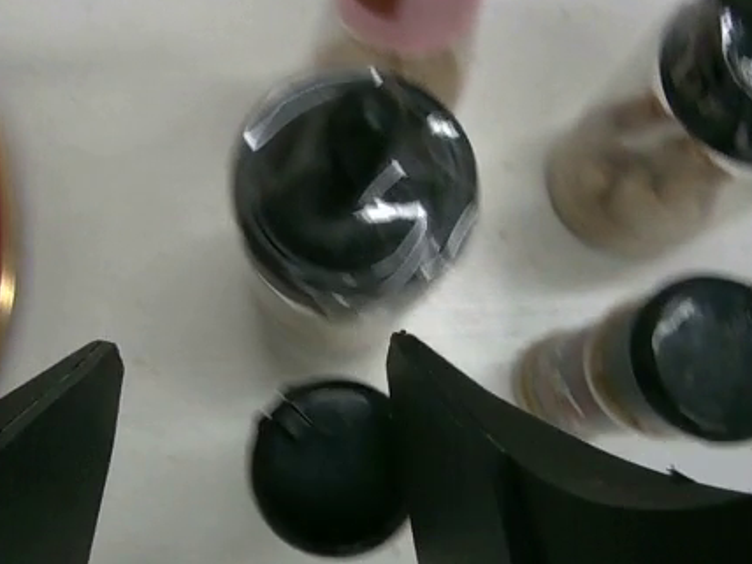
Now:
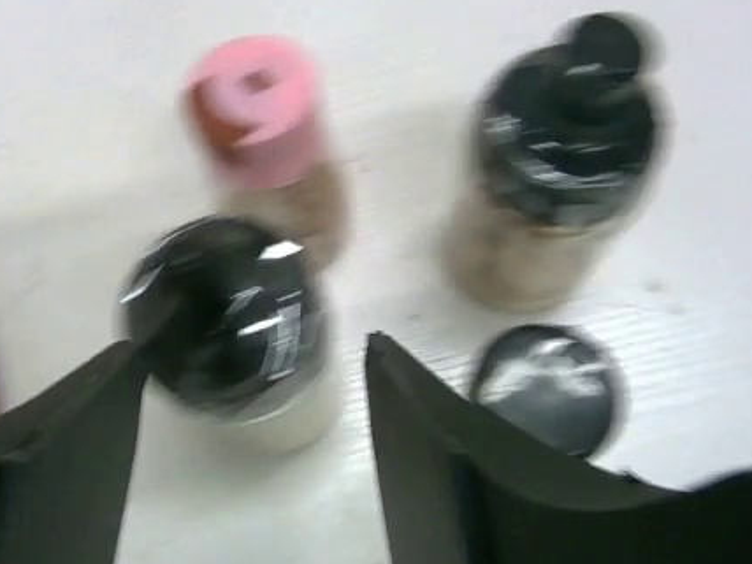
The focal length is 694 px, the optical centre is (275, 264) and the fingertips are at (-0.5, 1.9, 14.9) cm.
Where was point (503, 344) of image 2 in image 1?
[680, 290]
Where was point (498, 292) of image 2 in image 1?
[601, 228]
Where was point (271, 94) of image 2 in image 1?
out of view
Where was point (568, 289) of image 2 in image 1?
[682, 240]
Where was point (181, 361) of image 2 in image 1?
[292, 230]
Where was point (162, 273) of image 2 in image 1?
[319, 119]
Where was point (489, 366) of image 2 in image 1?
[658, 308]
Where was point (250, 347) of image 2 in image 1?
[383, 234]
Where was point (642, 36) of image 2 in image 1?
out of view
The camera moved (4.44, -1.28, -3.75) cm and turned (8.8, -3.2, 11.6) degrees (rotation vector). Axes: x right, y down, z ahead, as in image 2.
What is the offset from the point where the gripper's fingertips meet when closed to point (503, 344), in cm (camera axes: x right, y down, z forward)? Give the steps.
In image 1: (680, 290)
Lens distortion: small
With the camera's turn undone = (680, 290) rotated by (-8.8, 3.2, -11.6) degrees = (745, 310)
Parallax in x = 745 - 503 = 242 px
Pixels from centre = 745 - 275 = 470 px
Depth = (focal length × move right - pixels from centre × move ahead) / parallax = (694 × 4.44 - 470 × (-3.75)) / 242 = (3081.36 - (-1762.5)) / 242 = 4843.86 / 242 = 20.0 cm
Right of the camera = (x - centre x) × depth / focal length = (503 - 275) × 20.0 / 694 = 6.6 cm
Down from the camera = (y - centre y) × depth / focal length = (344 - 264) × 20.0 / 694 = 2.3 cm
Offset = (right, down, depth) - fingertips = (6.6, 2.3, 20.0) - (-0.5, 1.9, 14.9) = (7.1, 0.4, 5.1) cm
Would closing now pinch that exact spot? no
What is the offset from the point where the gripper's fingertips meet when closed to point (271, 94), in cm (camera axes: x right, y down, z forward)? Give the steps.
In image 1: out of view, so can't triangulate
Estimated depth ≈ 23.9 cm
Right of the camera = (x - centre x) × depth / focal length = (271 - 275) × 23.9 / 694 = -0.1 cm
Down from the camera = (y - centre y) × depth / focal length = (94 - 264) × 23.9 / 694 = -5.9 cm
Offset = (right, down, depth) - fingertips = (-0.1, -5.9, 23.9) - (-0.5, 1.9, 14.9) = (0.4, -7.8, 9.0) cm
Would closing now pinch that exact spot? no
